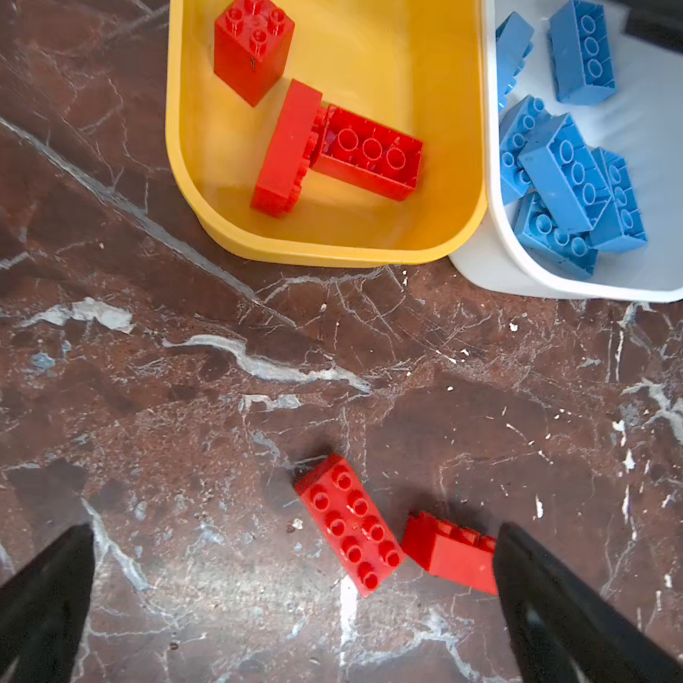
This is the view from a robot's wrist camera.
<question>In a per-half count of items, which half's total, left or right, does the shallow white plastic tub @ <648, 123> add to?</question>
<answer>right</answer>
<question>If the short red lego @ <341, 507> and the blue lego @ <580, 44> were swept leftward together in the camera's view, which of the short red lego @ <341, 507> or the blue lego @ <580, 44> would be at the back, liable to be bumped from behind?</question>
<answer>the blue lego</answer>
